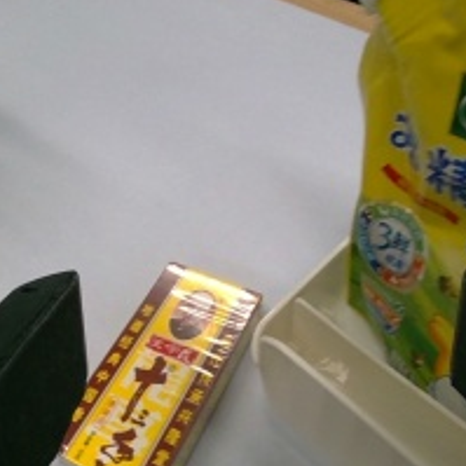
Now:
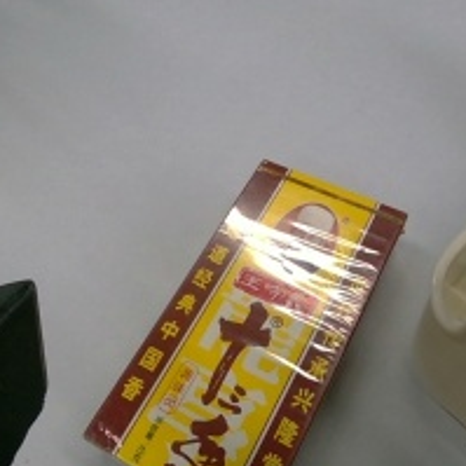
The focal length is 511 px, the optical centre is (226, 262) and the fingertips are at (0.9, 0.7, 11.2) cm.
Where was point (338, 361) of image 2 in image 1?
[210, 391]
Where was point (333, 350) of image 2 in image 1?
[207, 384]
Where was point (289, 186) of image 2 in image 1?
[185, 278]
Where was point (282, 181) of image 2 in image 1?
[181, 275]
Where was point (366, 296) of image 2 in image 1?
[230, 350]
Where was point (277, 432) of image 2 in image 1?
[167, 436]
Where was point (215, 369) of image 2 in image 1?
[130, 400]
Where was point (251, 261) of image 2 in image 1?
[158, 329]
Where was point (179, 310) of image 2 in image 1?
[109, 363]
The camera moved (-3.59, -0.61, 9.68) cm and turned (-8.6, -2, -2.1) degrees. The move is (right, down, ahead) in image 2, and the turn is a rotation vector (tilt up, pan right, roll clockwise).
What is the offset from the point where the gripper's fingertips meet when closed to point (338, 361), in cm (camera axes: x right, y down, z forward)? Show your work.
Same point in image 1: (210, 391)
Lens distortion: small
Without the rotation = (210, 391) rotated by (8.6, 2, 2.1) degrees = (225, 311)
Disparity in x = 225 - 338 = -113 px
Pixels from centre = 225 - 226 = -1 px
Depth = (focal length * move right - pixels from centre * move ahead) / disparity = (511 * (-3.59) - (-1) * 9.68) / (-113) = (-1834.49 - (-9.68)) / (-113) = -1824.81 / (-113) = 16.1 cm
Right of the camera = (x - centre x) * depth / focal length = (338 - 226) * 16.1 / 511 = 3.5 cm
Down from the camera = (y - centre y) * depth / focal length = (361 - 262) * 16.1 / 511 = 3.1 cm
Offset = (right, down, depth) - fingertips = (3.5, 3.1, 16.1) - (0.9, 0.7, 11.2) = (2.6, 2.4, 4.9) cm
Is that point where the fingertips would close? no
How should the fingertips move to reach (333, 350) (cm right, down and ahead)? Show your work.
Same point in image 1: (207, 384)
Lens distortion: small
Without the rotation = (207, 384) rotated by (8.6, 2, 2.1) degrees = (222, 305)
Disparity in x = 222 - 333 = -111 px
Pixels from centre = 222 - 226 = -4 px
Depth = (focal length * move right - pixels from centre * move ahead) / disparity = (511 * (-3.59) - (-4) * 9.68) / (-111) = (-1834.49 - (-38.72)) / (-111) = -1795.77 / (-111) = 16.2 cm
Right of the camera = (x - centre x) * depth / focal length = (333 - 226) * 16.2 / 511 = 3.4 cm
Down from the camera = (y - centre y) * depth / focal length = (350 - 262) * 16.2 / 511 = 2.8 cm
Offset = (right, down, depth) - fingertips = (3.4, 2.8, 16.2) - (0.9, 0.7, 11.2) = (2.5, 2.1, 5.0) cm
Is that point where the fingertips would close? no
